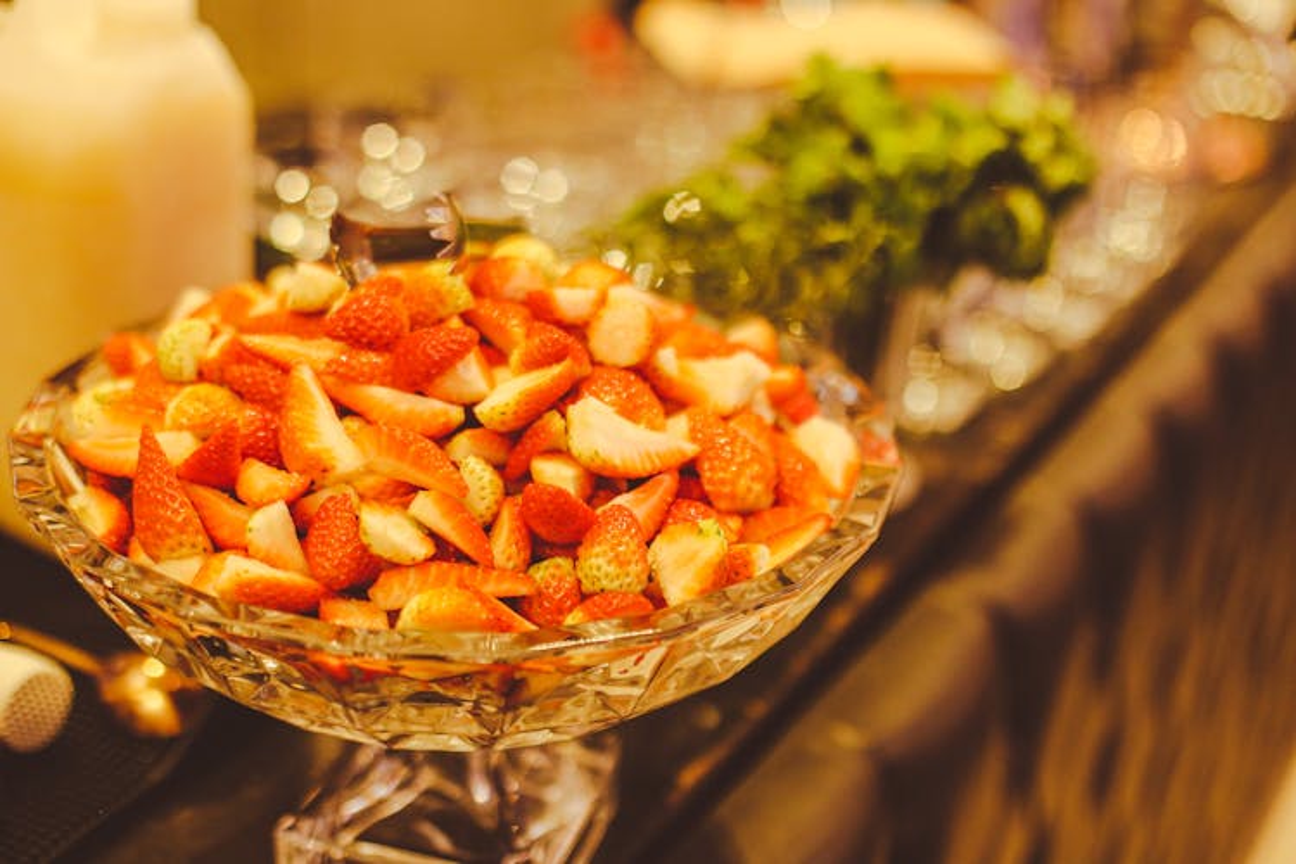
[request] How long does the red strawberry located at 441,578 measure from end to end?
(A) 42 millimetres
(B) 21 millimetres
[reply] (A)
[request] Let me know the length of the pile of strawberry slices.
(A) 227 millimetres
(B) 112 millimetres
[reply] (A)
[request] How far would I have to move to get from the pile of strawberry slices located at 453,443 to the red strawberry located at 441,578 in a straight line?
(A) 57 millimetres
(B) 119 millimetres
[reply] (A)
